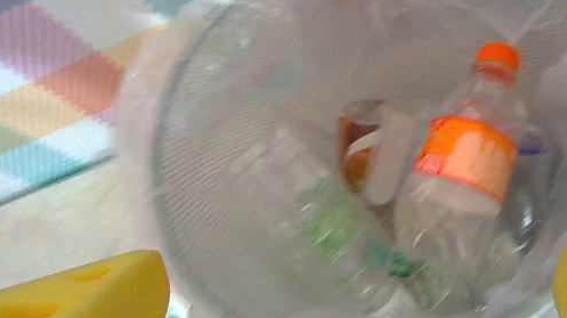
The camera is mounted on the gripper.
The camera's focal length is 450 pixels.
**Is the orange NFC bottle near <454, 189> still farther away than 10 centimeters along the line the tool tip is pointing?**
Yes

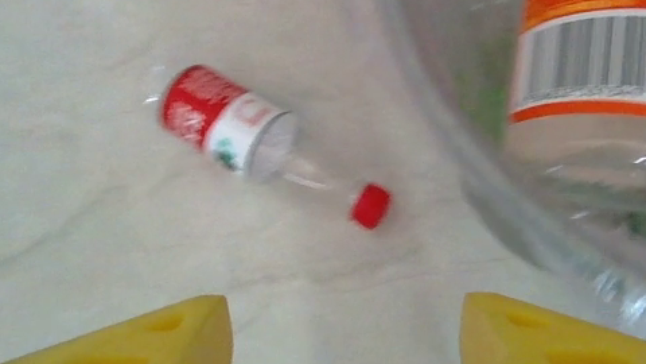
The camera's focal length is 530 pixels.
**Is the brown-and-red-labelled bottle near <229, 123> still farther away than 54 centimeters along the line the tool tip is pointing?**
No

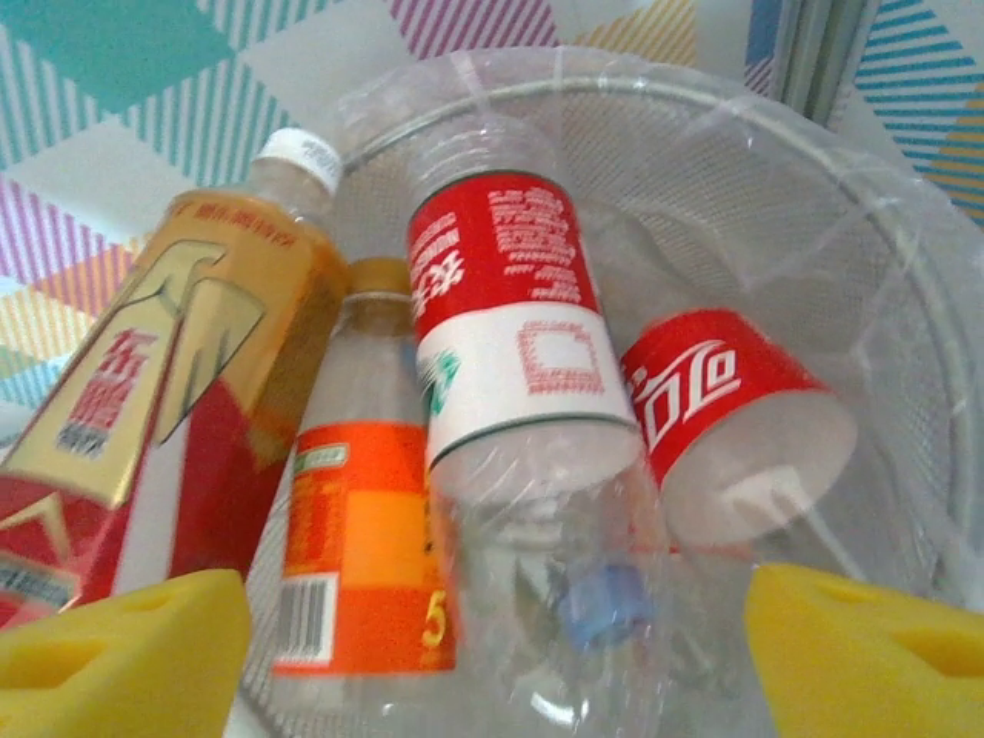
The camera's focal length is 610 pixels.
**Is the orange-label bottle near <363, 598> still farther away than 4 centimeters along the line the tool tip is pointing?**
Yes

